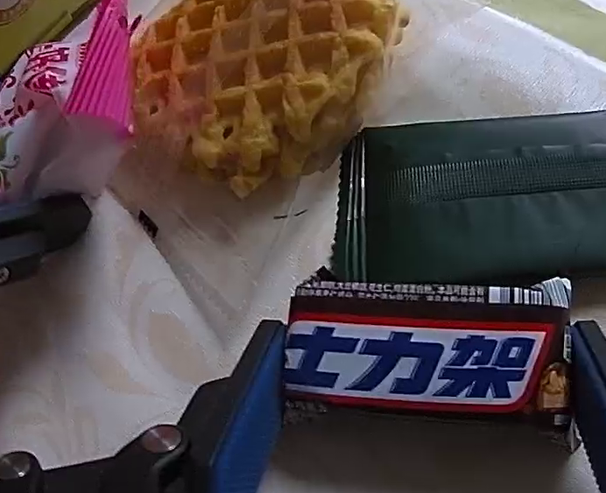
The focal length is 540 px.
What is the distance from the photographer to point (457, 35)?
157mm

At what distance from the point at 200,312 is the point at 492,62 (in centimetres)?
11.1

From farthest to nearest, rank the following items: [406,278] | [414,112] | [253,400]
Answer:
[414,112] → [406,278] → [253,400]

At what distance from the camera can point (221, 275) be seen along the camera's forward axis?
0.460 feet

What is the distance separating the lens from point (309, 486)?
0.111 meters

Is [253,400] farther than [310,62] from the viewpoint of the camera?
No

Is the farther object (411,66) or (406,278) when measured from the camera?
(411,66)

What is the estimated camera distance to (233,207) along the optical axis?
148 mm

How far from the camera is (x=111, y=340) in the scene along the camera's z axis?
5.43 inches

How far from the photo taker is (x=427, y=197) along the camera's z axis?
0.424 ft

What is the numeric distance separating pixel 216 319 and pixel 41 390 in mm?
58

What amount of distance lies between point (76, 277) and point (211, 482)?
0.304ft

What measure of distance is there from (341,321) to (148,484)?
51mm

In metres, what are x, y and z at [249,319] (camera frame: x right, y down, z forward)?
(-0.014, 0.018, 0.133)

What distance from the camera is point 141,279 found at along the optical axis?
0.473 feet

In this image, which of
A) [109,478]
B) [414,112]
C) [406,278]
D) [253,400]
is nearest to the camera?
[109,478]

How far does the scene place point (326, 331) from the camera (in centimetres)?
10.8

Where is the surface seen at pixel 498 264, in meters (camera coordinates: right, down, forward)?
(0.044, 0.005, 0.118)

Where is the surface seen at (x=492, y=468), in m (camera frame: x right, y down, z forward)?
(0.038, 0.049, 0.104)

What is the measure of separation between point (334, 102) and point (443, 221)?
0.139 feet

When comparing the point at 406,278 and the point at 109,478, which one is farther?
the point at 406,278

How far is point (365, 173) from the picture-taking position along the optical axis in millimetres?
139
